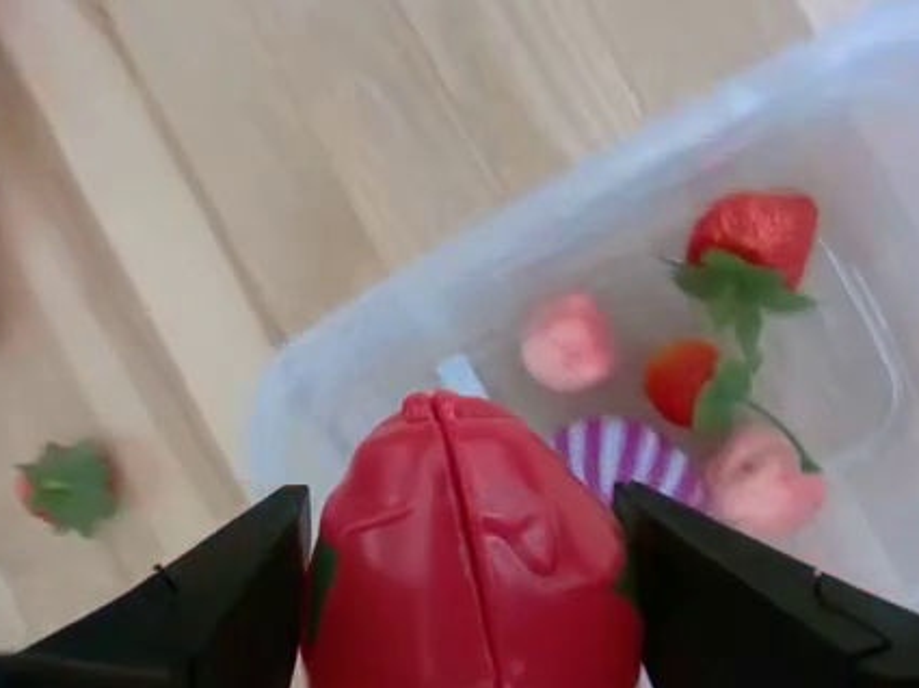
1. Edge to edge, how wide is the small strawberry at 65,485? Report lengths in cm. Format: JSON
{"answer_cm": 3.5}
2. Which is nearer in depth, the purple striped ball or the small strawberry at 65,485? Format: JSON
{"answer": "purple striped ball"}
